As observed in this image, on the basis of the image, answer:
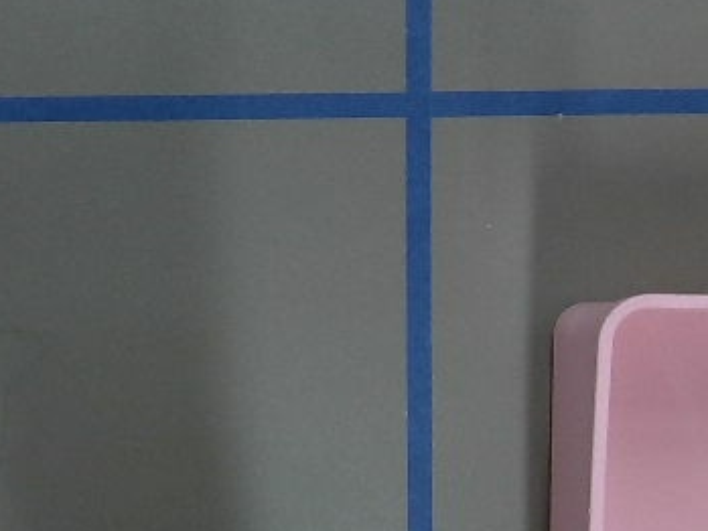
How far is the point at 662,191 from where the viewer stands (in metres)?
0.38

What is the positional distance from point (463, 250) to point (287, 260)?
0.235 ft

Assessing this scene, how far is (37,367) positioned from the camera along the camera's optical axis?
1.247ft

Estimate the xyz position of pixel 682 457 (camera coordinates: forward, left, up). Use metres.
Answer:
(0.380, -0.133, -0.078)

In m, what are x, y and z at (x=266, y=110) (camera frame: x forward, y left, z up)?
(0.378, 0.035, 0.063)

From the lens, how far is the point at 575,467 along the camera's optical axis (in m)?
0.31

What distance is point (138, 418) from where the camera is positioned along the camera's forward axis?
0.38 metres

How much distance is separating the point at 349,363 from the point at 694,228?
0.490 feet

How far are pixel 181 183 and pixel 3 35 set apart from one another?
93mm

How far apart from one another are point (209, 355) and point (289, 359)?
32mm

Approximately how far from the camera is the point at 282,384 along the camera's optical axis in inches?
14.98

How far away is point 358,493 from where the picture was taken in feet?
1.25

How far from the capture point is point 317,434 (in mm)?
381

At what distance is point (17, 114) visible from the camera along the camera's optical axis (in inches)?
14.86

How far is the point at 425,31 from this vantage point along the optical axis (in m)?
0.38

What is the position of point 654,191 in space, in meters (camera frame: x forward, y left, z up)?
(0.380, -0.121, 0.030)

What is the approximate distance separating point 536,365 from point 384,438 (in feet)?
0.23

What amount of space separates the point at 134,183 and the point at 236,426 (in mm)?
107
